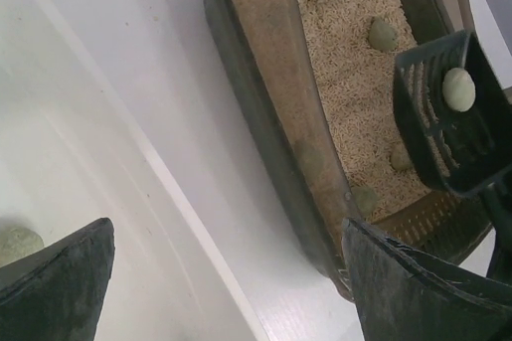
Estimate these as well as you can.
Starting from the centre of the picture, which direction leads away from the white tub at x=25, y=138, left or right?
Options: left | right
right

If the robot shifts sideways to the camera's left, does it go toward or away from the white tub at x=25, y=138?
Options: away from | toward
toward

